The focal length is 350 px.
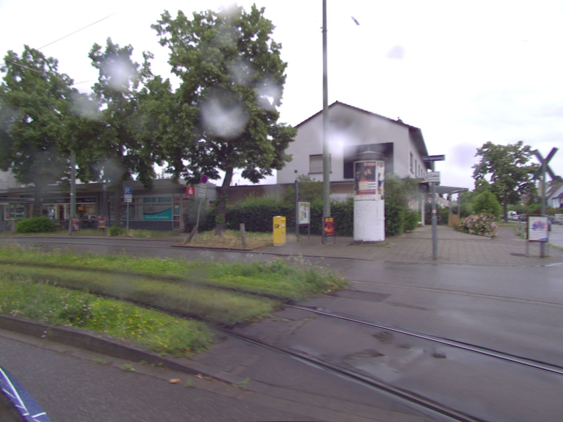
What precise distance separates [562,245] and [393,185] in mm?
8165

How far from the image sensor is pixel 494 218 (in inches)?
886

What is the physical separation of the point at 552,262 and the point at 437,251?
3.66 metres

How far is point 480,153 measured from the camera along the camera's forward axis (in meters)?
55.3

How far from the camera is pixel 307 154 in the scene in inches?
1056

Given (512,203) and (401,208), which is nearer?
(401,208)

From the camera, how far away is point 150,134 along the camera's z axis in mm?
19627

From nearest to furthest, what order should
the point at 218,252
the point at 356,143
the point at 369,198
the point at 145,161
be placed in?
the point at 218,252 < the point at 369,198 < the point at 145,161 < the point at 356,143

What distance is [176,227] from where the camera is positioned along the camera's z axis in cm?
2814

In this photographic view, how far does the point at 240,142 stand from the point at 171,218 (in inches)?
519

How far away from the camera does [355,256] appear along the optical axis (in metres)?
12.7

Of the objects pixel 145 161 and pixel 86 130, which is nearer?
pixel 86 130

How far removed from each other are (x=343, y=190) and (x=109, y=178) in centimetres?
1550

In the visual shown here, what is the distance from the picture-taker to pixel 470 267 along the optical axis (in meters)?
10.1

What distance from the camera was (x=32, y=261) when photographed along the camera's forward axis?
10514 millimetres

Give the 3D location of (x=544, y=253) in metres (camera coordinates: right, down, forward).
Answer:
(9.86, 1.53, 12.94)

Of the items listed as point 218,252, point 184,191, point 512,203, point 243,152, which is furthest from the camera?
point 512,203

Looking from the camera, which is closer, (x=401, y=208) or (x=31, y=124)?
(x=401, y=208)

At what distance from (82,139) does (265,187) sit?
12649mm

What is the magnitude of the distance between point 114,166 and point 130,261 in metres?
13.4

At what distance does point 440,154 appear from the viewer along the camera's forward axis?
1182 centimetres

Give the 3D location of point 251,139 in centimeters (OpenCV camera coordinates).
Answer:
(-146, -344, 1728)

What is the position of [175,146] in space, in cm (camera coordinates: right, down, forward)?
(-494, -292, 1646)
